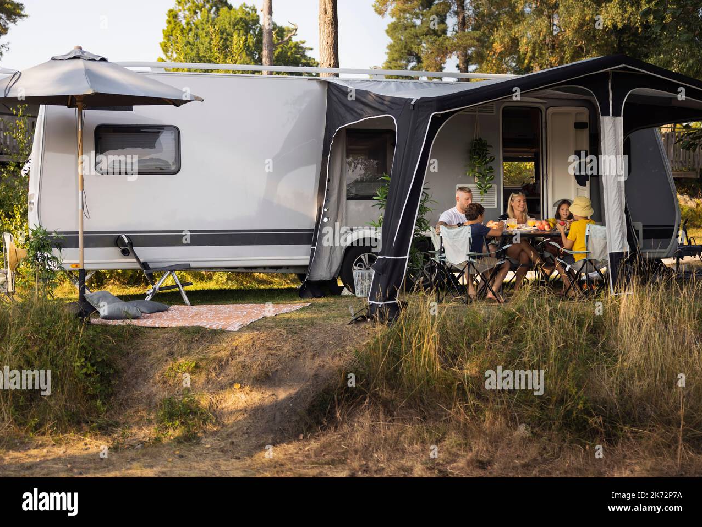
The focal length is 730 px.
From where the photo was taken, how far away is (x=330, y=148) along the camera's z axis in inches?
360

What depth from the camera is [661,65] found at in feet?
56.6

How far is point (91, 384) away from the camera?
608 centimetres

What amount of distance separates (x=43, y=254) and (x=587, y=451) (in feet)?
20.0

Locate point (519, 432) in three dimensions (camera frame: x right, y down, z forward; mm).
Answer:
(1245, 1247, 5428)

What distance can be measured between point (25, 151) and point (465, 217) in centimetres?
631

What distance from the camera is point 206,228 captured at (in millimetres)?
9034

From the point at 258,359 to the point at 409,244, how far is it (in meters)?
1.79

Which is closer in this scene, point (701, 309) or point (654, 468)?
point (654, 468)

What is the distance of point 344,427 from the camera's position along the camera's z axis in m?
5.67

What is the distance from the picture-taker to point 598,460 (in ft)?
17.1

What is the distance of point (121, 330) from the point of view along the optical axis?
266 inches

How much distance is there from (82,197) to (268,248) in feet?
8.80

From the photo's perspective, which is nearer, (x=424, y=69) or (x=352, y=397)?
(x=352, y=397)

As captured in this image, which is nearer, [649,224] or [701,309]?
[701,309]

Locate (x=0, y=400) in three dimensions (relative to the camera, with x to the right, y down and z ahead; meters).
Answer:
(-2.79, 1.09, 5.84)

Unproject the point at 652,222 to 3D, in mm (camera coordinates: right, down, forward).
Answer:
(4134, -566, 10056)

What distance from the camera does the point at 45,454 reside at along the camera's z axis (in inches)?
213

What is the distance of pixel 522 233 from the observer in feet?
27.3

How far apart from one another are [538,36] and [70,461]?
20.1 metres

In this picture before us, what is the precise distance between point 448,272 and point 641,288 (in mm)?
2009
